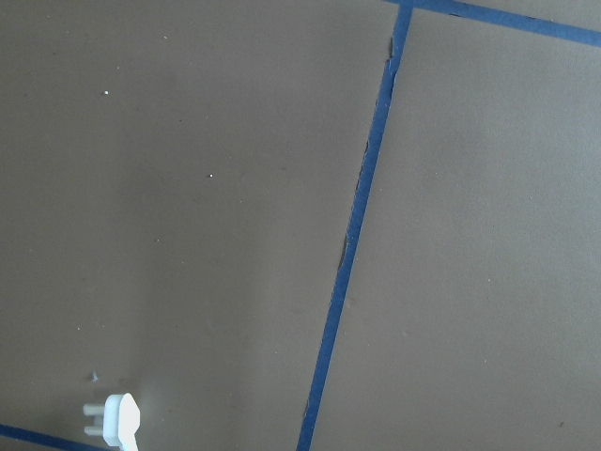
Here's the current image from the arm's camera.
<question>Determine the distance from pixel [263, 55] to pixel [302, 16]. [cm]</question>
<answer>4.0</answer>
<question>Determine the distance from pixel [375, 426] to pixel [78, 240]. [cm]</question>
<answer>27.8</answer>
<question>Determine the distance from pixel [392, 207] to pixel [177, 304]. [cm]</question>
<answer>18.5</answer>
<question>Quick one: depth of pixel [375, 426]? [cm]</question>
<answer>34.8</answer>
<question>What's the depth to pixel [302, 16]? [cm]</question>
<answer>31.7</answer>
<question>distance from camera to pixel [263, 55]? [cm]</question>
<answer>32.1</answer>
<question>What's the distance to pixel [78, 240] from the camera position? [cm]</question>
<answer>34.2</answer>
